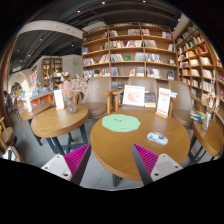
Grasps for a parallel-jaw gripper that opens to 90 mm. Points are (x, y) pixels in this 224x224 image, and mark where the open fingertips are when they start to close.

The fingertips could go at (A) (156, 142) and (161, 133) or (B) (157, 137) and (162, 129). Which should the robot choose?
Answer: A

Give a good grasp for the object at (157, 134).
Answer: [[154, 141], [161, 133]]

